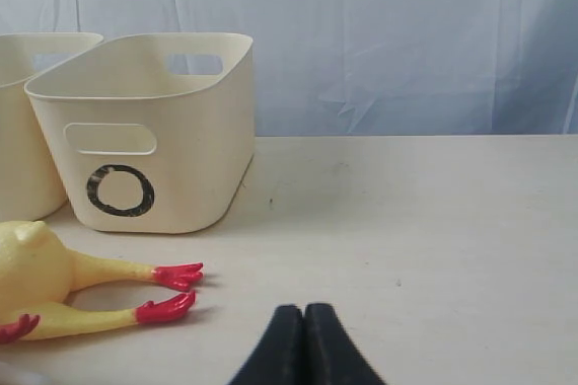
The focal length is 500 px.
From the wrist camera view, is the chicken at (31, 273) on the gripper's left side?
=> Yes
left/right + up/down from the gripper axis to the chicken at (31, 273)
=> You'd move 19.3cm left and 10.0cm down.
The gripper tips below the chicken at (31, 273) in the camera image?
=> Yes.
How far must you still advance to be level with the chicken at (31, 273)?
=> 22.5cm ahead.
